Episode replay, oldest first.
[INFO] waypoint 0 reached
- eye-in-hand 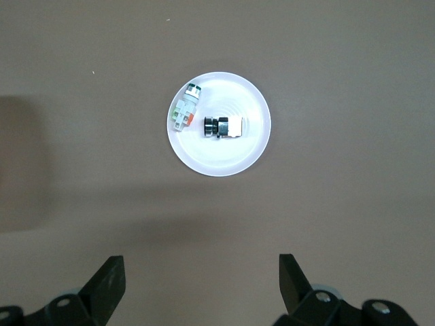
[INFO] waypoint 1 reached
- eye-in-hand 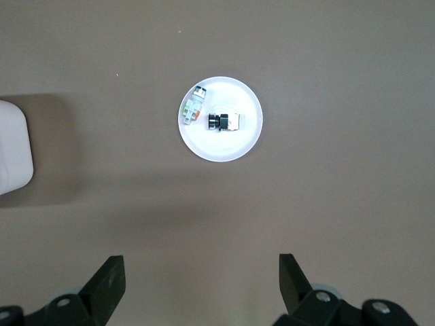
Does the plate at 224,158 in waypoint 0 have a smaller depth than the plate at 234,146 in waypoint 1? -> Yes
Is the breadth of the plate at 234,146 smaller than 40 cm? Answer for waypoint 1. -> Yes
